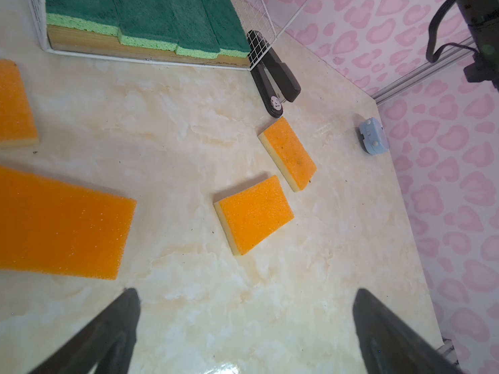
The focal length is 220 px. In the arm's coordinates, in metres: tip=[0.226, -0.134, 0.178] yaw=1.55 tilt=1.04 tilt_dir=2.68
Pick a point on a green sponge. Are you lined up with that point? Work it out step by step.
Green sponge: at (79, 6)
Going straight down, the gripper lands at: (137, 292)
Gap right in the image ≈ -0.112 m
Gap up in the image ≈ 0.254 m
Image right, in the arm's axes = (cos(yaw), sin(yaw)) = (cos(1.55), sin(1.55)) = (0.021, 1.000)
Image up, in the arm's axes = (-sin(yaw), cos(yaw)) = (-1.000, 0.021)
Move = gap right × image right + gap up × image up = -0.112 × (0.021, 1.000) + 0.254 × (-1.000, 0.021) = (-0.256, -0.107) m
Target = tip + move = (0.226, -0.134) + (-0.256, -0.107) = (-0.030, -0.241) m
Distance to move = √((-0.256)² + (-0.107)²) = 0.277 m
Lined up (within 0.02 m)? 0.277 ≥ 0.02, so no
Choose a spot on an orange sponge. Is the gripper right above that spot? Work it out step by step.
Orange sponge: at (23, 221)
Going straight down, the gripper lands at: (137, 292)
Gap right in the image ≈ -0.096 m
Gap up in the image ≈ 0.048 m
Image right, in the arm's axes = (cos(yaw), sin(yaw)) = (cos(1.55), sin(1.55)) = (0.021, 1.000)
Image up, in the arm's axes = (-sin(yaw), cos(yaw)) = (-1.000, 0.021)
Move = gap right × image right + gap up × image up = -0.096 × (0.021, 1.000) + 0.048 × (-1.000, 0.021) = (-0.050, -0.095) m
Target = tip + move = (0.226, -0.134) + (-0.050, -0.095) = (0.176, -0.229) m
Distance to move = √((-0.050)² + (-0.095)²) = 0.107 m
Lined up (within 0.02 m)? 0.107 ≥ 0.02, so no
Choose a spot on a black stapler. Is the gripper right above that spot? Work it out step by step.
Black stapler: at (280, 74)
Going straight down, the gripper lands at: (137, 292)
Gap right in the image ≈ 0.165 m
Gap up in the image ≈ 0.319 m
Image right, in the arm's axes = (cos(yaw), sin(yaw)) = (cos(1.55), sin(1.55)) = (0.021, 1.000)
Image up, in the arm's axes = (-sin(yaw), cos(yaw)) = (-1.000, 0.021)
Move = gap right × image right + gap up × image up = 0.165 × (0.021, 1.000) + 0.319 × (-1.000, 0.021) = (-0.316, 0.172) m
Target = tip + move = (0.226, -0.134) + (-0.316, 0.172) = (-0.090, 0.038) m
Distance to move = √((-0.316)² + 0.172²) = 0.360 m
Lined up (within 0.02 m)? 0.360 ≥ 0.02, so no
